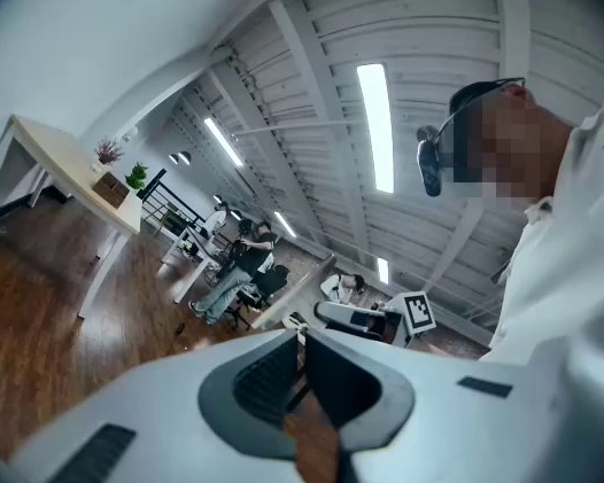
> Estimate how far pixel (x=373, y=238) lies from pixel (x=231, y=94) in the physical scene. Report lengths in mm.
3780 millimetres or so.
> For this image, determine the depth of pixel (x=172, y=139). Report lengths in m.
4.691 metres.
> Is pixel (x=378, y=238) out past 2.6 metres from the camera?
yes
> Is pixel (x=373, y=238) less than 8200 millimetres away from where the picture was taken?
yes
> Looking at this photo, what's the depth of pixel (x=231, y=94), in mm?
Looks like 2085 millimetres.
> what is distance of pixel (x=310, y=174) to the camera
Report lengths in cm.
Around 332.3 centimetres.
